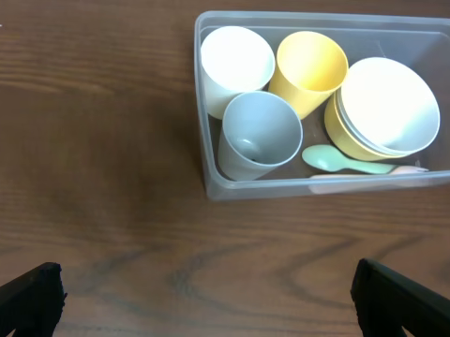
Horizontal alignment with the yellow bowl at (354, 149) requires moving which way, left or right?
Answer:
Right.
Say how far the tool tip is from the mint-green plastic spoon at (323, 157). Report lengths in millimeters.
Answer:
306 millimeters.
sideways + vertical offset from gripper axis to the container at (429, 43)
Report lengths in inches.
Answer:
Right by 10.7 inches, up by 1.9 inches.
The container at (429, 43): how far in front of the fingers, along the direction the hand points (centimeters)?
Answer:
31.8 centimeters.
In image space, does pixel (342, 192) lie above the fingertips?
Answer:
Yes.
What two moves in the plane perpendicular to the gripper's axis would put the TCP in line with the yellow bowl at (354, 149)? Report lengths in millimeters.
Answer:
Right by 173 millimeters, down by 58 millimeters.
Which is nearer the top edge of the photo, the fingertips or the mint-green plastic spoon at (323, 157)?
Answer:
The mint-green plastic spoon at (323, 157).
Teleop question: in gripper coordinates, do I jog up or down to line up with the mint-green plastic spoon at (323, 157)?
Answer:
Down.
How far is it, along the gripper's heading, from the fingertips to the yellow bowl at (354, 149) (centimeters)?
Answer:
24.7 centimeters.
